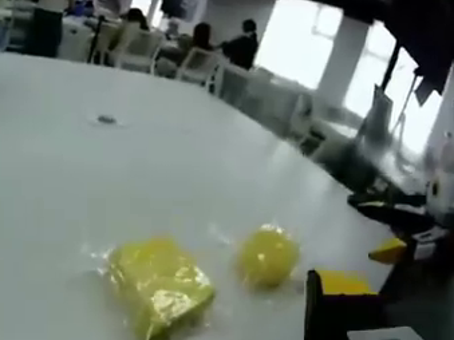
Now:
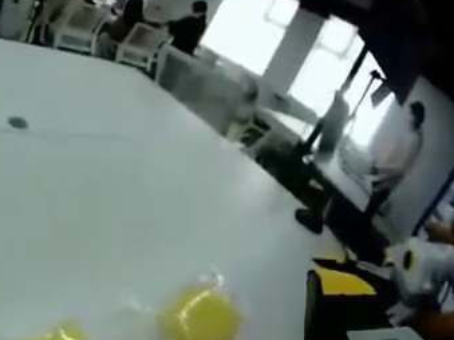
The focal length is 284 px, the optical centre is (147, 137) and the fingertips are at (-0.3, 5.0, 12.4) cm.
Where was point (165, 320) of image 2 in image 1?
[243, 251]
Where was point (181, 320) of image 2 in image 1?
[256, 250]
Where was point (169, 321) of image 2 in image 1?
[246, 252]
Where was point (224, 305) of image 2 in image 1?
[287, 241]
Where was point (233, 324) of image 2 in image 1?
[294, 258]
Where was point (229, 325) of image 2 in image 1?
[292, 255]
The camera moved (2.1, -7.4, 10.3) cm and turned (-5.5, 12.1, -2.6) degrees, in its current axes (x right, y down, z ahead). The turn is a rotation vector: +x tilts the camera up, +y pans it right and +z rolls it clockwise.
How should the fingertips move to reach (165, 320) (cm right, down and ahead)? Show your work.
In image 1: (243, 251)
Lens distortion: too large to triangulate
Depth by eye ≈ 26.1 cm
Right of the camera ≈ 1.9 cm
Down from the camera ≈ 19.7 cm
From the fingertips = (right, down, depth) - fingertips = (1.9, 19.7, 26.1) - (-0.3, 5.0, 12.4) = (2.2, 14.7, 13.7) cm
Between the fingers? no
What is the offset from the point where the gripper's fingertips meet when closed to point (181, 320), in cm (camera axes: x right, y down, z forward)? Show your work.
In image 1: (256, 250)
Lens distortion: too large to triangulate
Depth by eye ≈ 23.5 cm
Right of the camera ≈ 3.3 cm
Down from the camera ≈ 17.9 cm
From the fingertips = (right, down, depth) - fingertips = (3.3, 17.9, 23.5) - (-0.3, 5.0, 12.4) = (3.6, 12.9, 11.1) cm
Between the fingers? no
